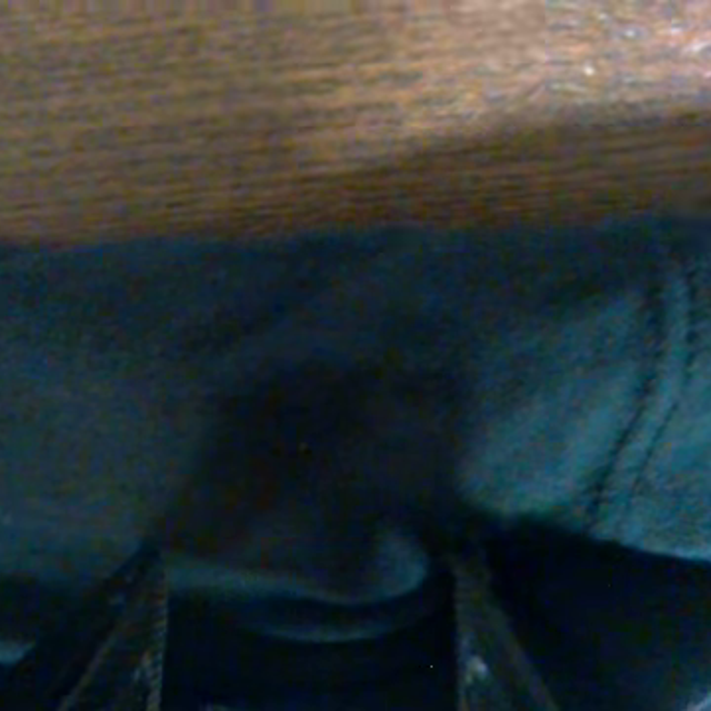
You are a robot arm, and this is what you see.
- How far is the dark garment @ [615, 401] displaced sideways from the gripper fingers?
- Roughly 4.3 centimeters right.
